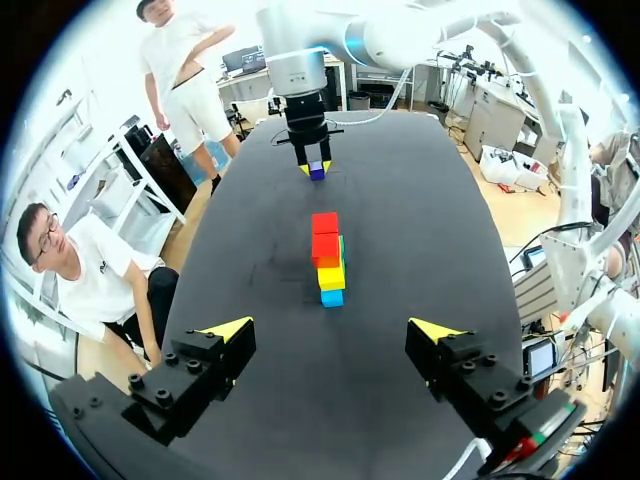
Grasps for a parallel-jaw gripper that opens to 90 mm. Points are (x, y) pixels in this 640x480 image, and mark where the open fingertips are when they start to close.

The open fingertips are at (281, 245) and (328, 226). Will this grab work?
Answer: No

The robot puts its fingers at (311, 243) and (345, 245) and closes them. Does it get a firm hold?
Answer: Yes

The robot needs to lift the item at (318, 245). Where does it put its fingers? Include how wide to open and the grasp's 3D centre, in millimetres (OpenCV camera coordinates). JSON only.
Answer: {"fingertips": [[308, 255], [348, 250]], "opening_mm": 51, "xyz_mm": [-2, 11, 267]}

